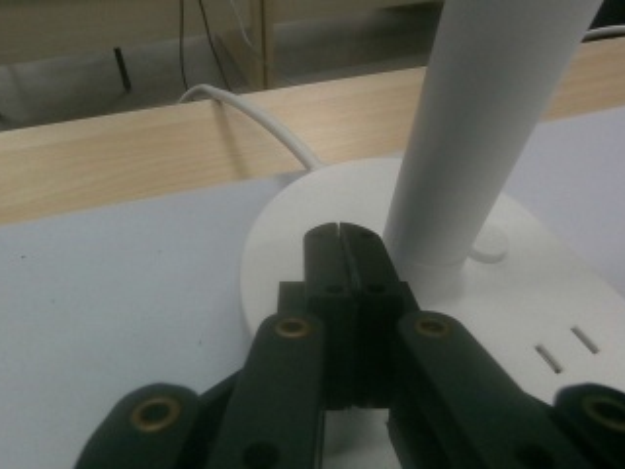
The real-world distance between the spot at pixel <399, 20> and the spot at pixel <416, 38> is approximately 14.6 cm.
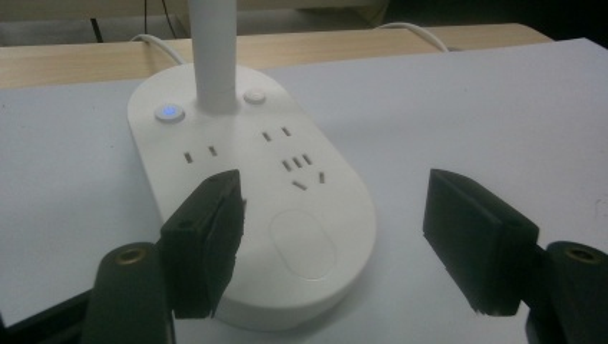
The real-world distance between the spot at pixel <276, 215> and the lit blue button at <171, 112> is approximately 8.7 cm.
